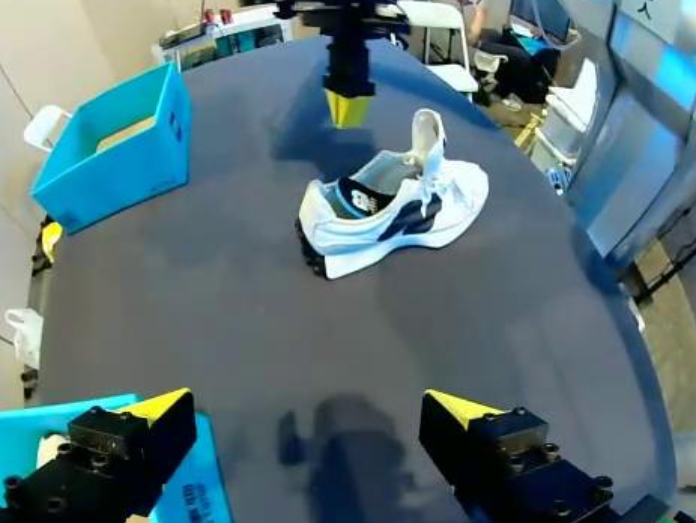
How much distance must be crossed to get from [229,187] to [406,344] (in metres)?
0.382

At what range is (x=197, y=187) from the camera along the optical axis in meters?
0.512

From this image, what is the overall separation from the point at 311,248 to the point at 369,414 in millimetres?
206

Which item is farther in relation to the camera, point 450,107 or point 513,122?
point 513,122

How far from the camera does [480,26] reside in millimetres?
1525

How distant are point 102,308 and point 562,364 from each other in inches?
26.54

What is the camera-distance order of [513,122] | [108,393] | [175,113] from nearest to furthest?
1. [108,393]
2. [175,113]
3. [513,122]

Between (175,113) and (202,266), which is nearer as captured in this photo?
(202,266)

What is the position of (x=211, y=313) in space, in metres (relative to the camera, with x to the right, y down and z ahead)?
(-0.177, 0.067, 0.383)

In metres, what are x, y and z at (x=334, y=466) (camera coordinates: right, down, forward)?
(-0.009, 0.216, 0.286)

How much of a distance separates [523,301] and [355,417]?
266 millimetres

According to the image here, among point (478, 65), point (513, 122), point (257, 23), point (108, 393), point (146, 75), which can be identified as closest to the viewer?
point (108, 393)

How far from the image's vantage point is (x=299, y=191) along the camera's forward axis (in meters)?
0.492

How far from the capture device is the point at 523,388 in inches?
12.71

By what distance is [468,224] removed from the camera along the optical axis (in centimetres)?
43.0

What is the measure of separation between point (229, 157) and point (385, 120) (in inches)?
12.42

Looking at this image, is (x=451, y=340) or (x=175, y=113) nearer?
(x=451, y=340)

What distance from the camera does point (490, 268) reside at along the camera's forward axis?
41.2cm

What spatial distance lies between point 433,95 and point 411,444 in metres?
0.698

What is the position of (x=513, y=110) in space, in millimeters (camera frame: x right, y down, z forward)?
(1307, -1161, 2020)

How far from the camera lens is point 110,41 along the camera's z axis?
1555mm

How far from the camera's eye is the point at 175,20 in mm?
1650

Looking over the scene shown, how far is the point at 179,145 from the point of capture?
0.513 m
